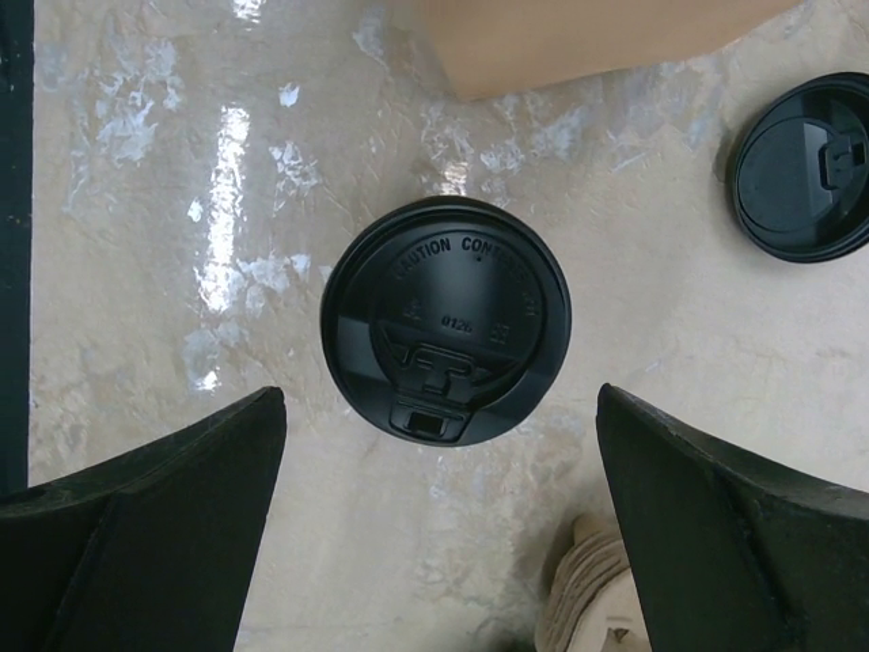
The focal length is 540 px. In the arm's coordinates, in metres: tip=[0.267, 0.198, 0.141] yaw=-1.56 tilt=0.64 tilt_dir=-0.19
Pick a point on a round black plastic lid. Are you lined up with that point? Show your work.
Round black plastic lid: at (444, 318)
Going straight down, the gripper lands at: (426, 361)
Offset right in the image ≈ 0.006 m
Offset up in the image ≈ 0.015 m
Image right, in the arm's axes = (cos(yaw), sin(yaw)) = (cos(-1.56), sin(-1.56)) = (0.011, -1.000)
Image up, in the arm's axes = (-sin(yaw), cos(yaw)) = (1.000, 0.011)
Move = offset right * image right + offset up * image up = 0.006 * (0.011, -1.000) + 0.015 * (1.000, 0.011) = (0.015, -0.006) m
Goal = tip + move = (0.267, 0.198) + (0.015, -0.006) = (0.282, 0.192) m
Distance to move = sqrt(0.015^2 + (-0.006)^2) = 0.016 m
Lined up (within 0.02 m)? 0.016 < 0.02, so yes
